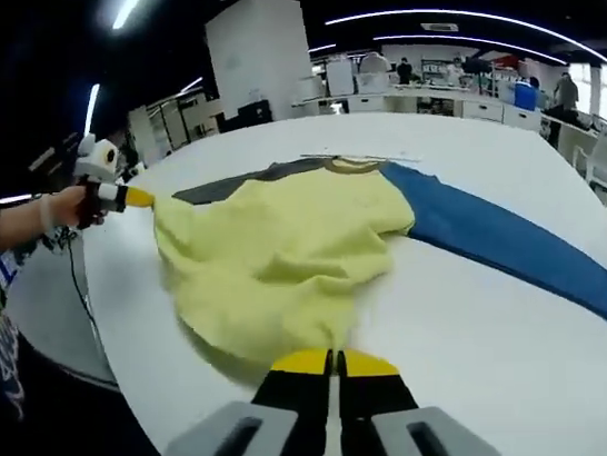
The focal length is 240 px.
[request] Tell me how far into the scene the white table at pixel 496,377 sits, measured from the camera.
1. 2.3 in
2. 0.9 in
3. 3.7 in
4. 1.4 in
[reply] 3
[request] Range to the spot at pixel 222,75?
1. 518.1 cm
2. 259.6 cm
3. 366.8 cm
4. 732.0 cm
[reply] 2
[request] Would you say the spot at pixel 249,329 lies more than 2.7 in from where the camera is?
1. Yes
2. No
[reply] 1
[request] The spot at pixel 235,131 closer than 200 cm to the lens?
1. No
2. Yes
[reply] 2
